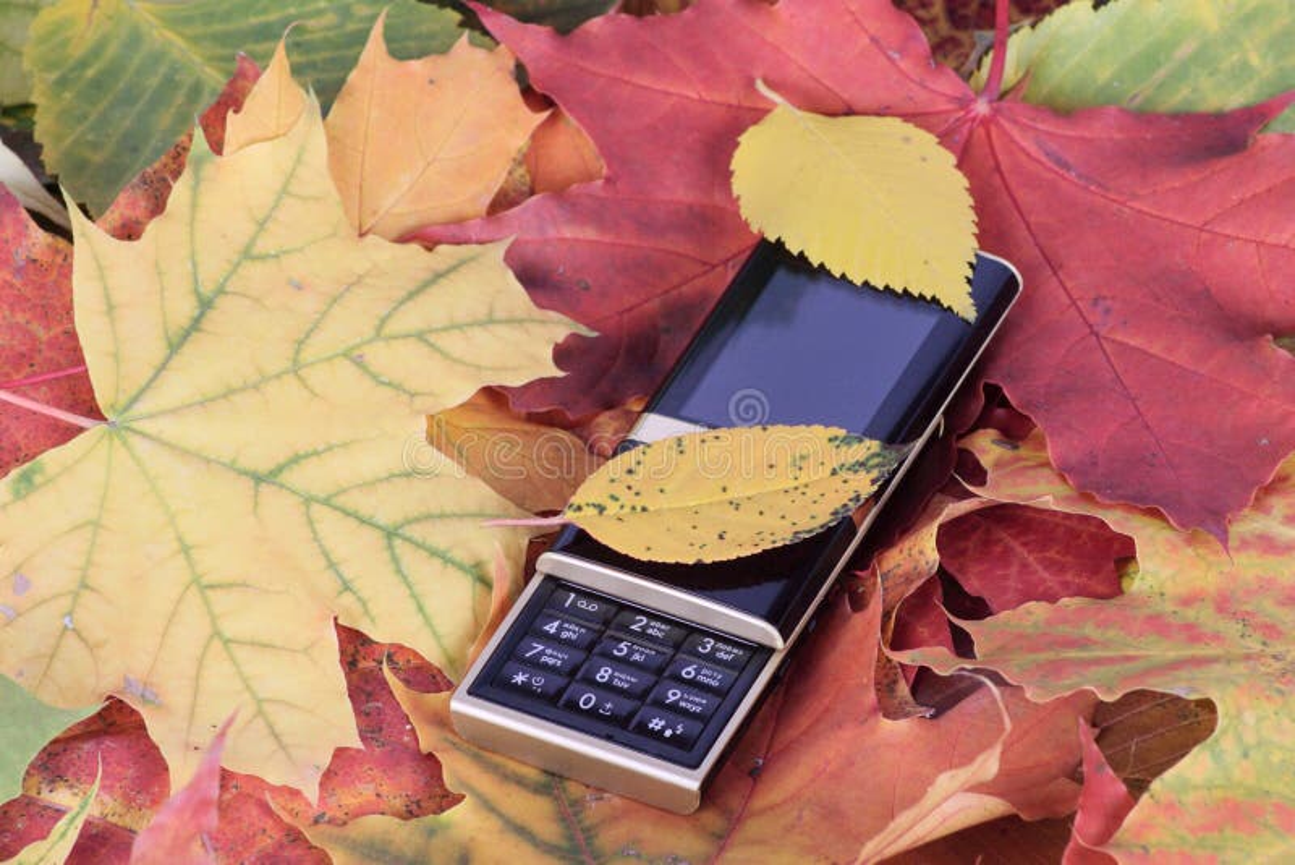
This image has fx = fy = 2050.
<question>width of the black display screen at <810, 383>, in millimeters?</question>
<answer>45 millimeters</answer>
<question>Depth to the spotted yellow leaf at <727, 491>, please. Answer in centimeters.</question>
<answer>37.3 centimeters</answer>
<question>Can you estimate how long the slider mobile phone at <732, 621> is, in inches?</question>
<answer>4.8 inches</answer>
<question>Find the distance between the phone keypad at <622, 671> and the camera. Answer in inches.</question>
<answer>14.6 inches</answer>
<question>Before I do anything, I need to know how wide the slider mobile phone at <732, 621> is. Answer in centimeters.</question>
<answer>4.6 centimeters</answer>
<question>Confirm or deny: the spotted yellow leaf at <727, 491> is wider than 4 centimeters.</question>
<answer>No</answer>
